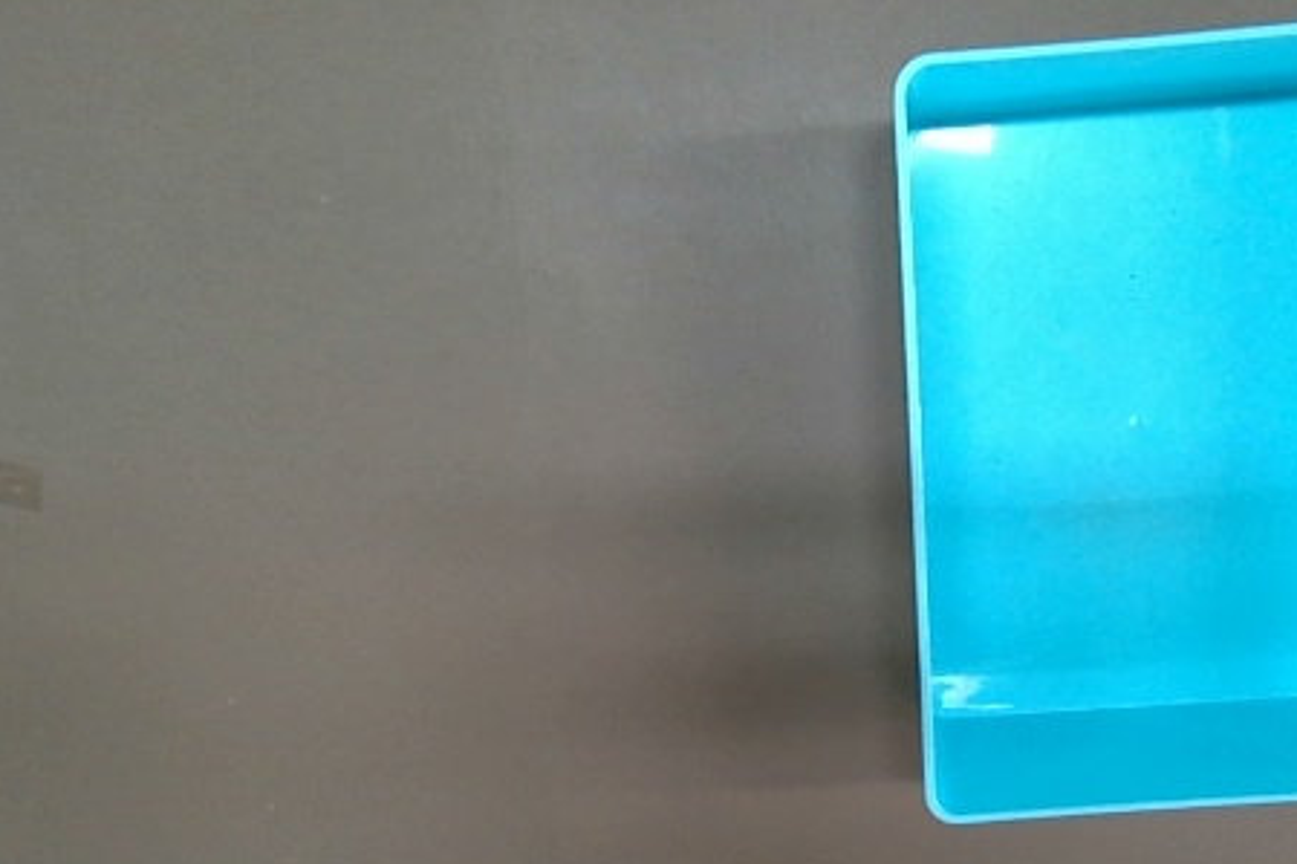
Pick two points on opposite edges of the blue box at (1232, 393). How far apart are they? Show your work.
Actual span: about 32.6 cm
Endpoints: (1216, 34), (1251, 802)
Span in the image = sqrt((1251 - 1216)^2 + (802 - 34)^2) = 769 px
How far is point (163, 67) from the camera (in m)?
0.525
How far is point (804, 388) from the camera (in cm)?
55.5
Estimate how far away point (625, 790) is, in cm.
61.6
